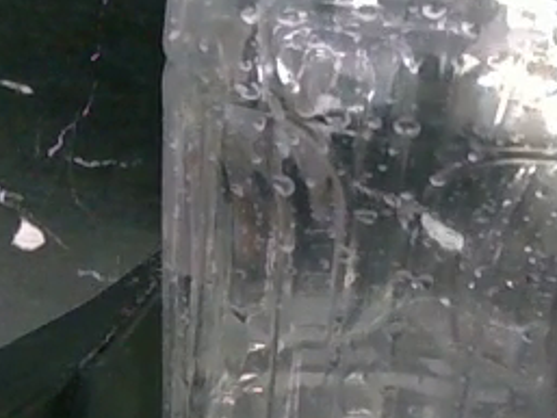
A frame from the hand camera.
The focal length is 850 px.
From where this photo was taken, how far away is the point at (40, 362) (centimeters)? 9.1cm
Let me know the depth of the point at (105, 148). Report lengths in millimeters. 150mm
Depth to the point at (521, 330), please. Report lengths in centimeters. 8.8cm
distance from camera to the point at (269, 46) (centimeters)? 8.3cm
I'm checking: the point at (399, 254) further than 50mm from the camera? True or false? true
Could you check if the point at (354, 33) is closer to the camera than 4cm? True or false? false
